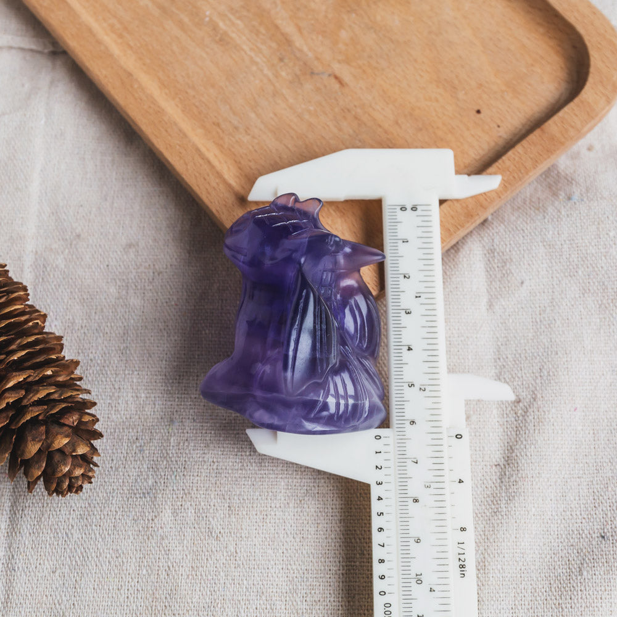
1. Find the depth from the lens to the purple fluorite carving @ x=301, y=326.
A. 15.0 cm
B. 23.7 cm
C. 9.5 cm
B
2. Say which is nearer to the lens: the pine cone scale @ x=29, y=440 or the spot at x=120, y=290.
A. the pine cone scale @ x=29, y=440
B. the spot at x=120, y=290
A
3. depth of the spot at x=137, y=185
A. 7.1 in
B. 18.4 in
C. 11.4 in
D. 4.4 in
C
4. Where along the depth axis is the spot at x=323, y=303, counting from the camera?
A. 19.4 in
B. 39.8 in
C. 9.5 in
C
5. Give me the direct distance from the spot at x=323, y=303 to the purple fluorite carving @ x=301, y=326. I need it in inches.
0.4 in.
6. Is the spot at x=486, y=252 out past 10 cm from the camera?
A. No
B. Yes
B
